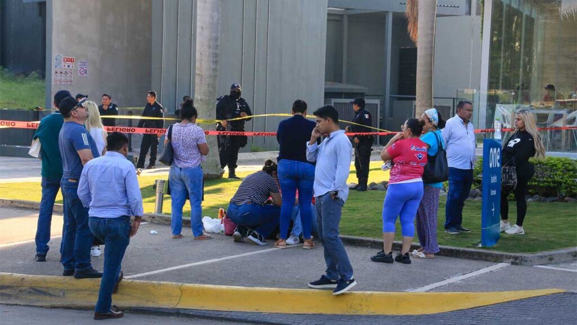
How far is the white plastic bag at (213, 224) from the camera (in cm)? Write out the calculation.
Opposite edges: (203, 225), (223, 225)
Actual span ~ 29.7 cm
Span in pixels = 223 - 203 = 20 px
Focal length ~ 750 px
Distance = focal length * actual span / span in pixels = 750 * 29.7 / 20 = 1113.8 cm
